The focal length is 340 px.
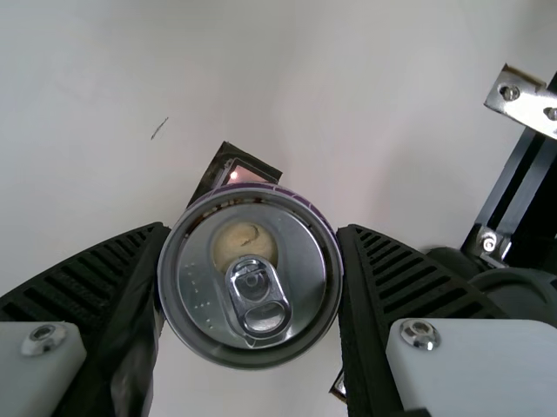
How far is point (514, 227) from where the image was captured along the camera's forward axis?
28.6cm

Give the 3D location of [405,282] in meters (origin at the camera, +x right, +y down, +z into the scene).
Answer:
(0.034, 0.021, 0.090)

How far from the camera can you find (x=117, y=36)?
300 mm

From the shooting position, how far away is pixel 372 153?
0.950 ft

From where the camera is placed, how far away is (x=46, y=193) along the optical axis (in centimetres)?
30.4

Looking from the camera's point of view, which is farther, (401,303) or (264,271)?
(264,271)

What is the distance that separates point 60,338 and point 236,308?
0.158ft

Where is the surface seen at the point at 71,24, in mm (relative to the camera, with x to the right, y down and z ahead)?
(-186, -161, 303)

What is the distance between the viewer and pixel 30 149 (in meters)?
0.305

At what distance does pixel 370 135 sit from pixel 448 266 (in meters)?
0.122

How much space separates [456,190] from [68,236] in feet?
1.125

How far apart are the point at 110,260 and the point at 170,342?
23.1 cm

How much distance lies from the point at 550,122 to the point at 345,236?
10.84 inches

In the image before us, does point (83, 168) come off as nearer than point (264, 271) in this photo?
No

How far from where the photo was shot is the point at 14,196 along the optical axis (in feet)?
1.003

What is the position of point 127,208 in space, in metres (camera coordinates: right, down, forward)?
(-0.134, 0.004, 0.301)

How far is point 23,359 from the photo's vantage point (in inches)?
2.46

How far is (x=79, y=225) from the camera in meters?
0.303

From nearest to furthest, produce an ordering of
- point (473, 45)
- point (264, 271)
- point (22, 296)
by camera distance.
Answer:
point (22, 296), point (264, 271), point (473, 45)

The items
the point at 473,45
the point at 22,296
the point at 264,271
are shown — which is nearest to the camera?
the point at 22,296

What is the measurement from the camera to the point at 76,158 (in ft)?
0.994

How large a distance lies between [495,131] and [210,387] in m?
0.331

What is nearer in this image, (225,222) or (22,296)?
(22,296)
